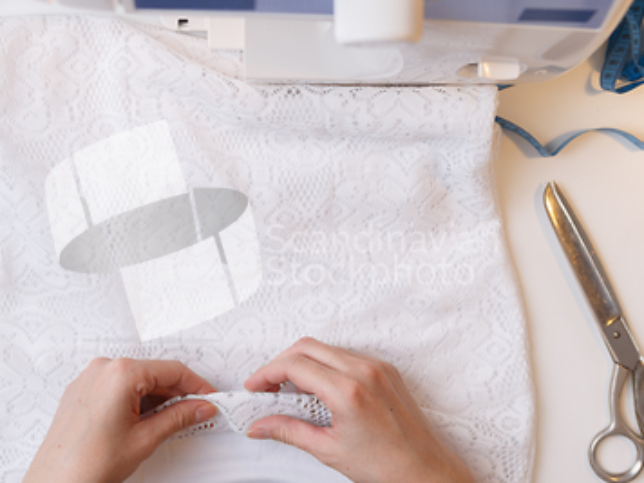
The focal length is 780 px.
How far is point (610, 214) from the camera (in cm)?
56.0
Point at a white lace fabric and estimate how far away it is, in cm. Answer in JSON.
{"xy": [322, 250], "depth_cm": 55.4}
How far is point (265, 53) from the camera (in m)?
0.484
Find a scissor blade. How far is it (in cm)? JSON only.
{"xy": [590, 277], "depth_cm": 54.8}
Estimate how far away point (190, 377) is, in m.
0.531
